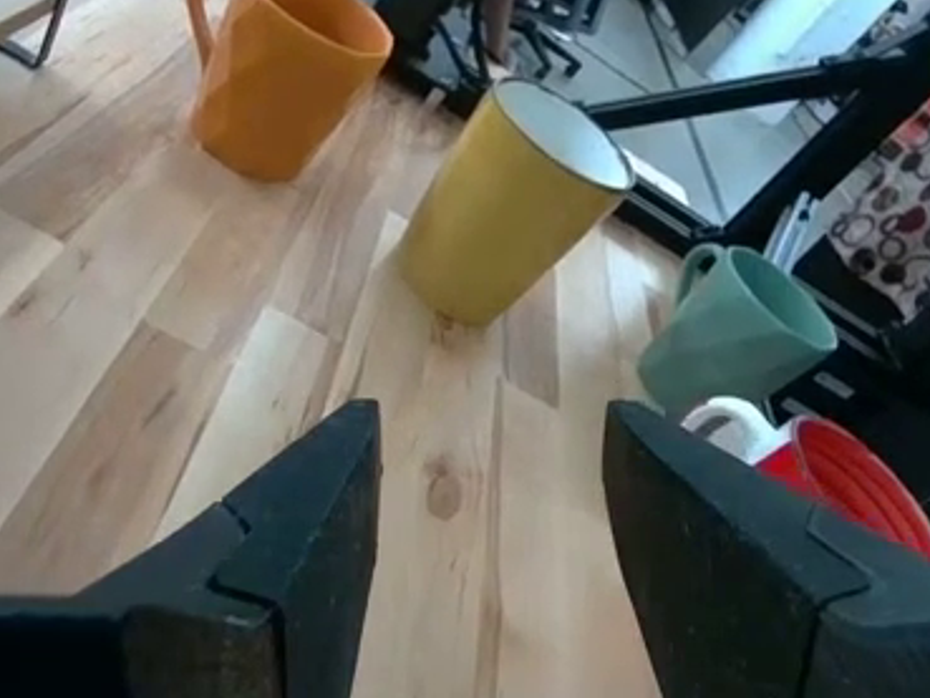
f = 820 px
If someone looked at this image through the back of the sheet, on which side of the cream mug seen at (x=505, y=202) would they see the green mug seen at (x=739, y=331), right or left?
left
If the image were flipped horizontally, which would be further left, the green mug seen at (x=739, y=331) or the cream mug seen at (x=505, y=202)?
the green mug
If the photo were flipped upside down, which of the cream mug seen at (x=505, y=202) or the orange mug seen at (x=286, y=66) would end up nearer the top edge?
the cream mug
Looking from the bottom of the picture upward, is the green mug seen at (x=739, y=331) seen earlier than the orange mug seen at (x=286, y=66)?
yes
